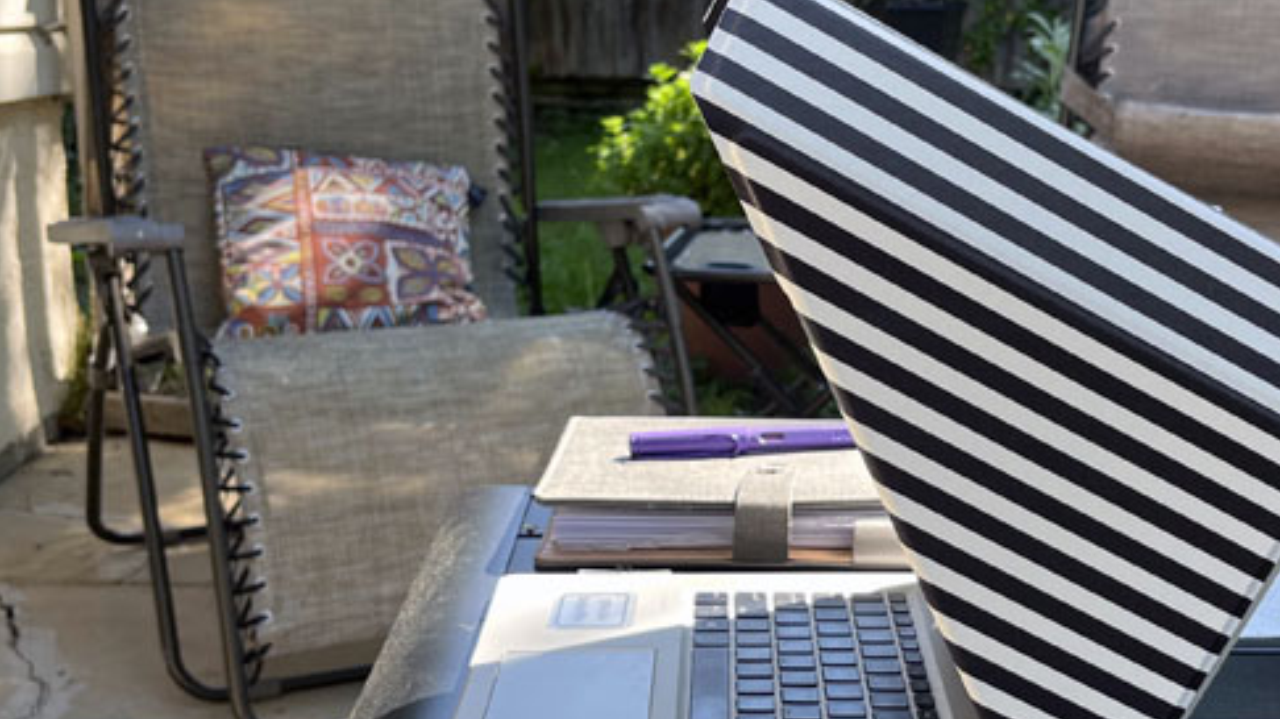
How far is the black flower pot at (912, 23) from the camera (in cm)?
478.1
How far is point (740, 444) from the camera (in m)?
1.297
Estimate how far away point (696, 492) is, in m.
1.154
